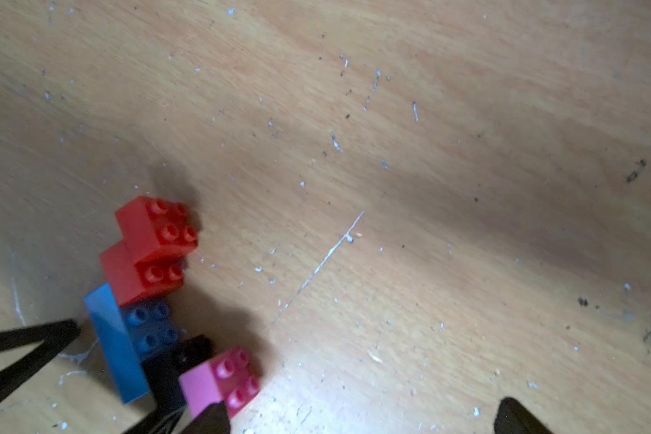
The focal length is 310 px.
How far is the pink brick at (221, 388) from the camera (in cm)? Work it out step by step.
Actual size ≈ 3.4 cm
Edge pixels: (209, 359), (234, 416)
Size in pixels = √((234 - 209)² + (416 - 359)²) = 62 px
Depth = focal length · actual size / size in pixels = 310 · 3.4 / 62 = 17.0 cm
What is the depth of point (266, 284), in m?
0.195
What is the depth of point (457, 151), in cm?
17.9
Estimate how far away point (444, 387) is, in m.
0.175
